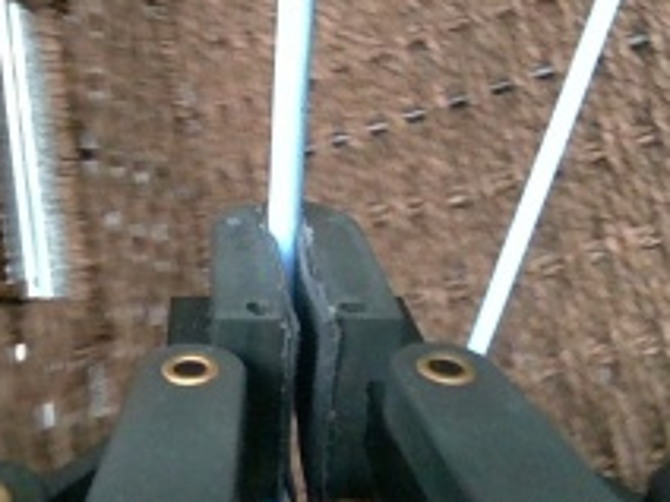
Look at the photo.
camera range to pixel 358,424 - 3.3 inches.
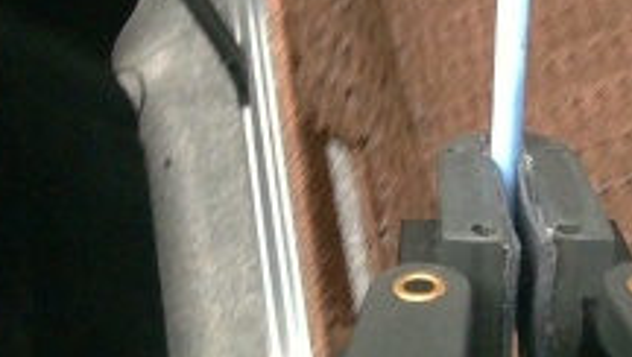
camera range to pixel 481,13 - 13.8 inches.
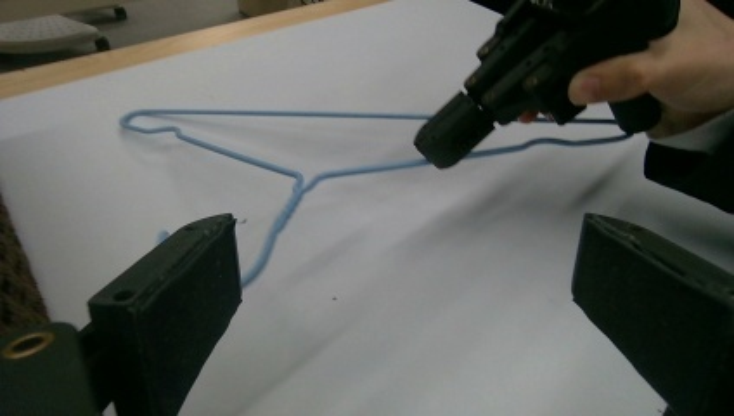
camera range to pixel 663,326 - 2.7 inches.
